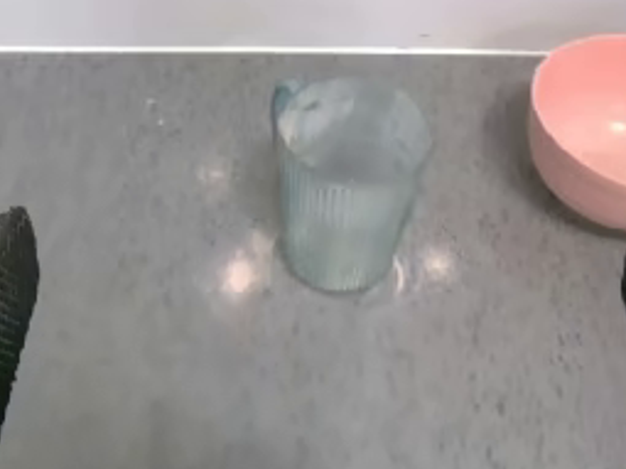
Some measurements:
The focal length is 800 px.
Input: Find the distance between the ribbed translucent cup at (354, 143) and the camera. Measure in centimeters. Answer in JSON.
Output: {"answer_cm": 44.6}
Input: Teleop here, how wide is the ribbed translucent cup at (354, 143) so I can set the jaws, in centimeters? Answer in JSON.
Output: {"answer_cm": 7.6}
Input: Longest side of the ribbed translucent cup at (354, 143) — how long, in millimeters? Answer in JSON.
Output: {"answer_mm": 124}
